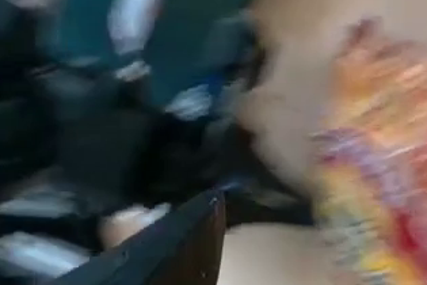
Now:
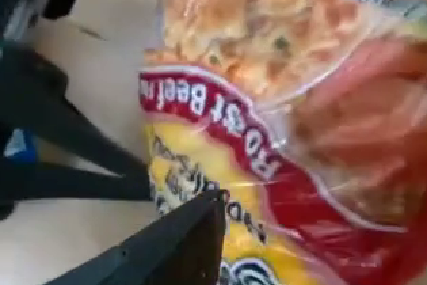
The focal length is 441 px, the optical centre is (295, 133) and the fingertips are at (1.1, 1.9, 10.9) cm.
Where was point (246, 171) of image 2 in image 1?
[381, 204]
